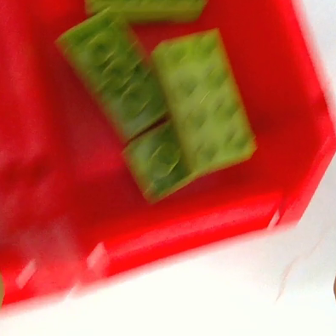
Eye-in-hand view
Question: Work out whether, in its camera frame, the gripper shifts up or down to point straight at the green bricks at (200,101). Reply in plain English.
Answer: Head up to aim at the green bricks at (200,101).

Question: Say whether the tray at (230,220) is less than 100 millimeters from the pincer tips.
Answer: Yes.

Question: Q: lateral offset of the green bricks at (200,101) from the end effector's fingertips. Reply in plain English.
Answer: Approximately 16 millimeters right.

